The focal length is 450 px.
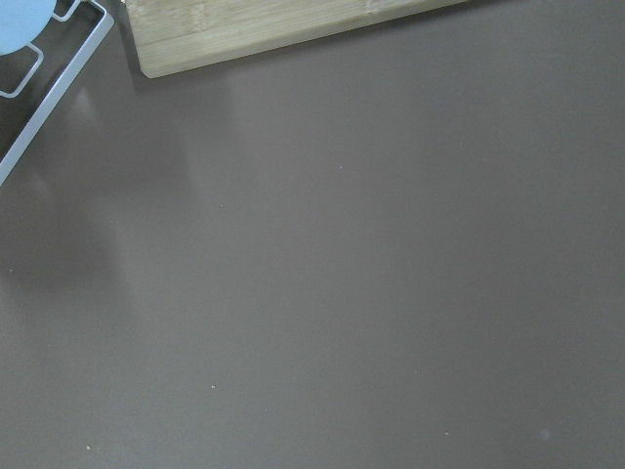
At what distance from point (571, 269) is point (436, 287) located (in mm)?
109

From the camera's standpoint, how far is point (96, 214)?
363 mm

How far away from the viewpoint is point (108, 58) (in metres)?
0.37

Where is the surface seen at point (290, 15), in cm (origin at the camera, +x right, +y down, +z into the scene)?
(-1.7, -17.1, 34.9)

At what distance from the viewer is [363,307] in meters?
0.36

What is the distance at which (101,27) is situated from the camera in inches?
14.19

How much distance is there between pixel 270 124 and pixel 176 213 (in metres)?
0.10

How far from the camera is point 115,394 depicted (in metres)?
0.36

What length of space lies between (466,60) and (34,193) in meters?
0.36

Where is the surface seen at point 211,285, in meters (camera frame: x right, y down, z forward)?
(-0.081, 0.039, 0.361)

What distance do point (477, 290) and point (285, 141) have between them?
193mm

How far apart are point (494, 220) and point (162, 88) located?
0.939 feet

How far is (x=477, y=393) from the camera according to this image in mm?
358

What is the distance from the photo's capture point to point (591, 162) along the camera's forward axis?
364mm

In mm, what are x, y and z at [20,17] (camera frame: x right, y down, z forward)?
(-175, -132, 271)

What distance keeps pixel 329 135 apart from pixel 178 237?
5.75 inches

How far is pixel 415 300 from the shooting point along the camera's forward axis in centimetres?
36.0

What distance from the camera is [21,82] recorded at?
355mm
